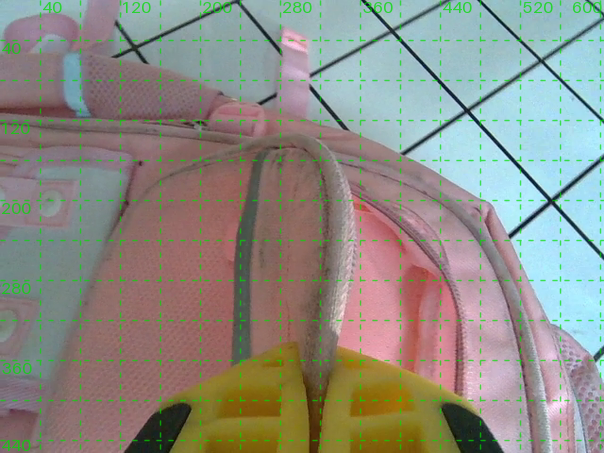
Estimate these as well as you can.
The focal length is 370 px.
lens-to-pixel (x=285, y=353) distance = 8.4 cm
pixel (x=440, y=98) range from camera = 31.7 cm
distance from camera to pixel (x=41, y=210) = 18.9 cm
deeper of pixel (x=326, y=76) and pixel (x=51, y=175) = Pixel (x=326, y=76)
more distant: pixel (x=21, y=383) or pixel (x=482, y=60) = Pixel (x=482, y=60)
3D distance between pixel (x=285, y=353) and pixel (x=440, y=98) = 29.8 cm
